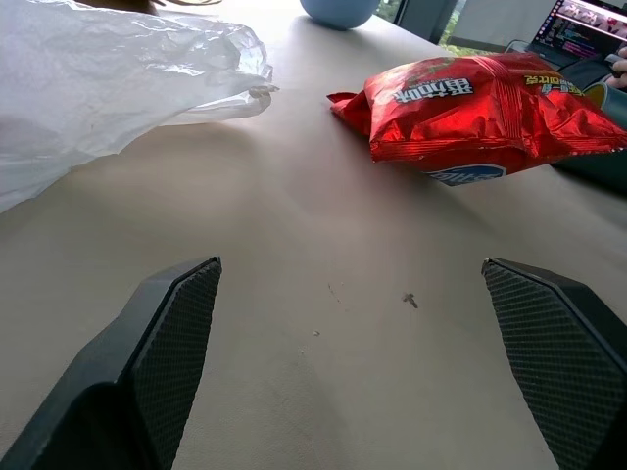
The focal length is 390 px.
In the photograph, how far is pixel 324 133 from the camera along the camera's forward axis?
0.27m

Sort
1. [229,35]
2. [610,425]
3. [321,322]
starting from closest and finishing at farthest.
[610,425] → [321,322] → [229,35]

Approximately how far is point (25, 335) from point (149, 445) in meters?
0.07

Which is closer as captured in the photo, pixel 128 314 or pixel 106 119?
pixel 128 314

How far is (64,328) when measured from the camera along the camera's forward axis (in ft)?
0.37

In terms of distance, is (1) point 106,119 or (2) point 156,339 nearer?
(2) point 156,339

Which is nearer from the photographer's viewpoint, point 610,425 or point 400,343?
point 610,425

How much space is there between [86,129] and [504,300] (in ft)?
0.56

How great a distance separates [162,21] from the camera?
0.576 feet

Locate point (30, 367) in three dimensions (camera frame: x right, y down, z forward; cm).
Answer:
(-7.4, 3.5, 10.1)

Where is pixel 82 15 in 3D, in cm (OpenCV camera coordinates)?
(-9.0, -8.8, 15.1)

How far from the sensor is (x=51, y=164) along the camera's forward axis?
0.16 m

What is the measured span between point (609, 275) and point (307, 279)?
0.632ft

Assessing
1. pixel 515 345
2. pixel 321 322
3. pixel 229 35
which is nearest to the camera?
pixel 515 345

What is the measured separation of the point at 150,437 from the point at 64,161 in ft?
0.46

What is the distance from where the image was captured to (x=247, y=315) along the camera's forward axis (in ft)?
0.45

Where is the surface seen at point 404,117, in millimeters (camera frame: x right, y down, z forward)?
(48, -62, 201)

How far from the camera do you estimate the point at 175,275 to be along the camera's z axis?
0.275ft

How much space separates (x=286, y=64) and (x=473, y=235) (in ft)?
0.78

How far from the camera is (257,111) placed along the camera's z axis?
0.790 feet

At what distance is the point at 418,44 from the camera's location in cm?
58.9

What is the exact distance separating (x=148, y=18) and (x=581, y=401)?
0.21m

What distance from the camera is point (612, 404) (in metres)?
0.06
